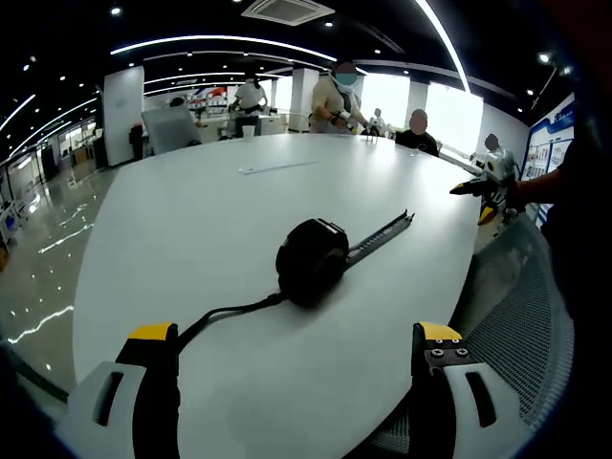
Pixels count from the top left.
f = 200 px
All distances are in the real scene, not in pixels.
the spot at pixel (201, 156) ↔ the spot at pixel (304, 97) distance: 545.1 cm.
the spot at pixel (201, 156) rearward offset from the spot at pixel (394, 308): 49.9 cm.
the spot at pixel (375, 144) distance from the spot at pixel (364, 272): 135.4 cm.
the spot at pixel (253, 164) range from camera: 64.0 cm.
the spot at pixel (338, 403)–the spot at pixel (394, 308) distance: 14.1 cm.
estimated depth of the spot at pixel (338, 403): 13.8 cm.
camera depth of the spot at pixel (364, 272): 28.3 cm.
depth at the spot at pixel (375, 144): 133.5 cm.
